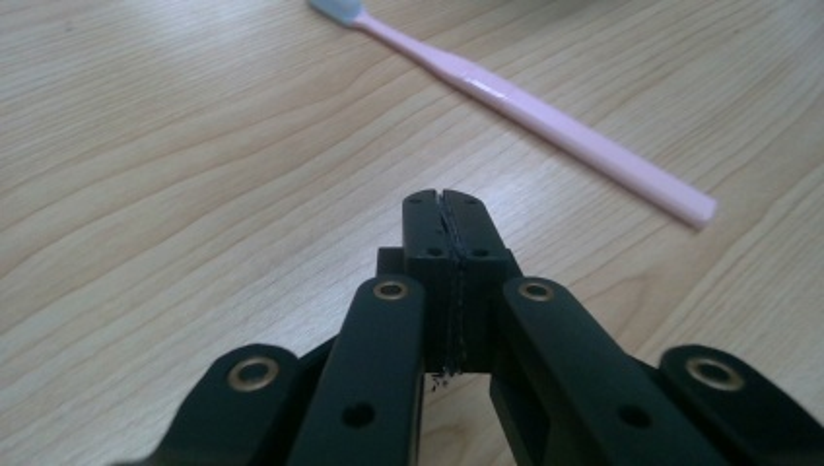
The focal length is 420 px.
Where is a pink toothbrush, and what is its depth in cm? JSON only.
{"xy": [550, 123], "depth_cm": 16.5}
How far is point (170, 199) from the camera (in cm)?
14.1
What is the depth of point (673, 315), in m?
0.138
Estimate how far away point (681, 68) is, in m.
0.192
